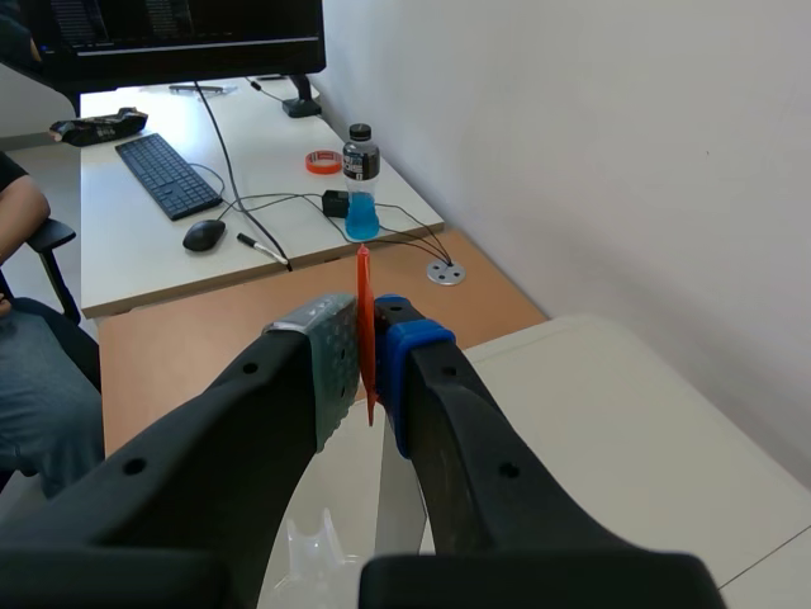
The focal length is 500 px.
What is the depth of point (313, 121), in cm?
144.9
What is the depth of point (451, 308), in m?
0.887
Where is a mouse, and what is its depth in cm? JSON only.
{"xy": [204, 235], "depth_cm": 96.0}
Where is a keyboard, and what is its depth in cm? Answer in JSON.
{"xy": [181, 193], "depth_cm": 108.7}
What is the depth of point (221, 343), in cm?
79.8
